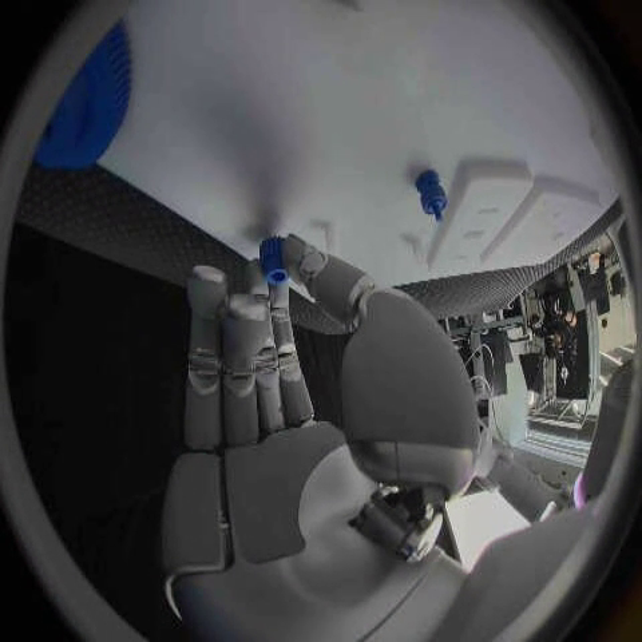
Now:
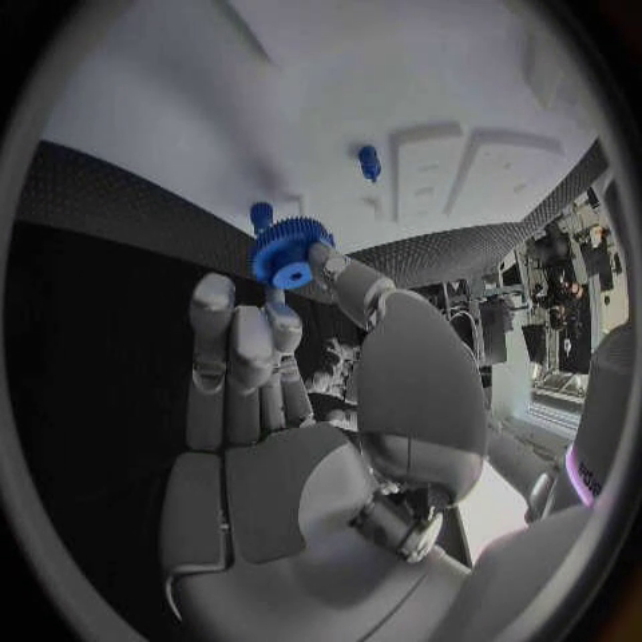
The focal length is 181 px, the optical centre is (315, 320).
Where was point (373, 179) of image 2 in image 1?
[437, 215]
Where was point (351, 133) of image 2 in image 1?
[419, 149]
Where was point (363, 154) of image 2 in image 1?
[424, 182]
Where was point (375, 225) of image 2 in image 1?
[405, 265]
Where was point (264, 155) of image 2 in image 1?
[292, 158]
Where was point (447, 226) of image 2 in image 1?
[477, 269]
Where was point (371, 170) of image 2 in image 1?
[435, 204]
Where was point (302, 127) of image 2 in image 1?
[359, 125]
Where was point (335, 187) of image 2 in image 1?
[376, 219]
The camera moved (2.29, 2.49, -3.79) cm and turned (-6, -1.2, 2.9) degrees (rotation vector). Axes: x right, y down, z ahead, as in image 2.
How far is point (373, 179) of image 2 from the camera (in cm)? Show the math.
Match in image 1: (437, 215)
Lens distortion: too large to triangulate
Depth ≈ 10.7 cm
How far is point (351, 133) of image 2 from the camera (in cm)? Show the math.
Match in image 1: (419, 149)
Lens distortion: too large to triangulate
Depth ≈ 9.1 cm
